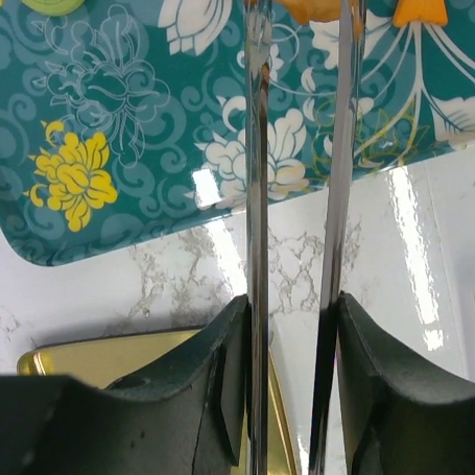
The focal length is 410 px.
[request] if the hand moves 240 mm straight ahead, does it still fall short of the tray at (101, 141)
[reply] no
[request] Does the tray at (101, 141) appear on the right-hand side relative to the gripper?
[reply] no
